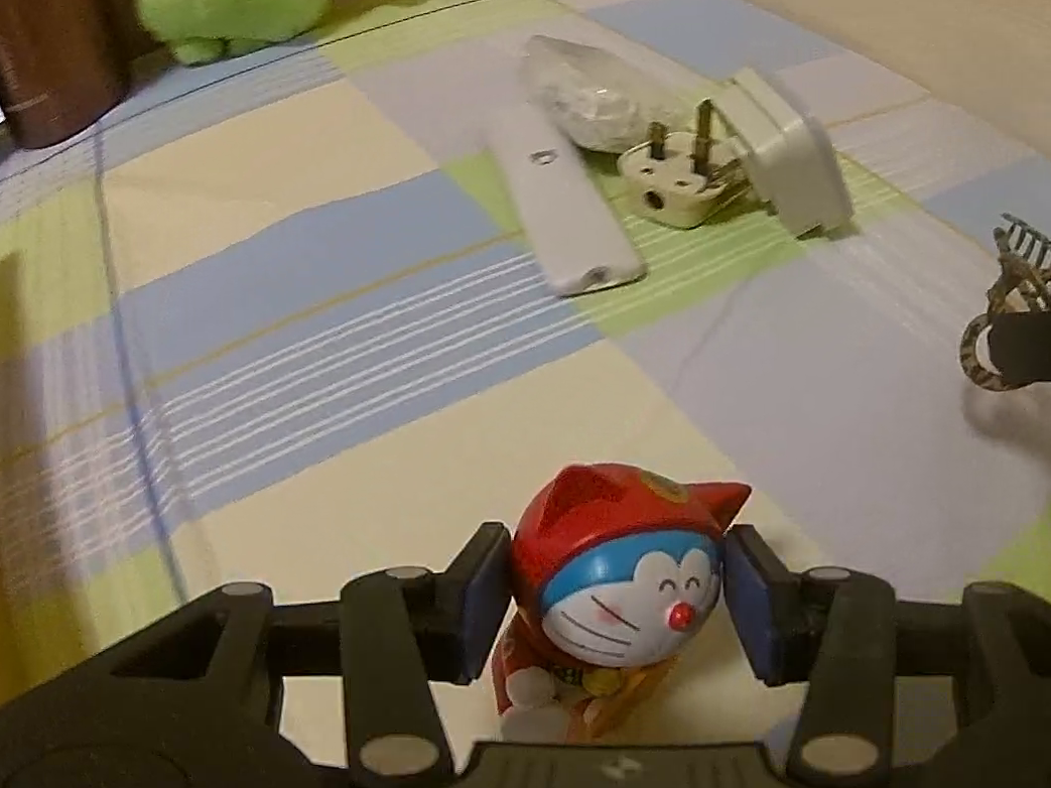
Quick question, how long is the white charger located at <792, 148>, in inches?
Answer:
I make the white charger located at <792, 148> about 3 inches.
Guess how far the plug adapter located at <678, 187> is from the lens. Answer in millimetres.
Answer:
Roughly 308 millimetres.
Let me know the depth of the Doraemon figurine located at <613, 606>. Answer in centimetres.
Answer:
About 13 centimetres from the camera.
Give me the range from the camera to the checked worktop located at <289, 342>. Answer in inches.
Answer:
Roughly 11 inches from the viewpoint.
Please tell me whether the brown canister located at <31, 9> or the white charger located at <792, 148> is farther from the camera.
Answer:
That would be the brown canister.
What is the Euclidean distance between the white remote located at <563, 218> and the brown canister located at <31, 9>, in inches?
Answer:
I get 16 inches.
